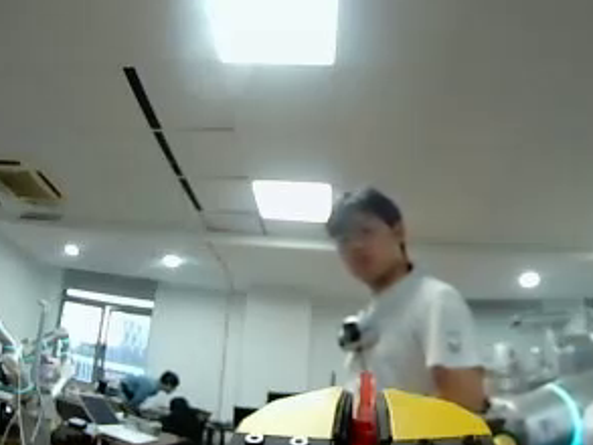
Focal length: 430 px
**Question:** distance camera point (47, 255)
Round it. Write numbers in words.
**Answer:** Seventeen feet.

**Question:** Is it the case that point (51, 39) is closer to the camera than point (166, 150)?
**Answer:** Yes.

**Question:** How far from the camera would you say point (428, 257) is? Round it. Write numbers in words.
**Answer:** Thirteen feet.

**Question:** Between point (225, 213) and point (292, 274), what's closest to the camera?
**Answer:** Point (225, 213).

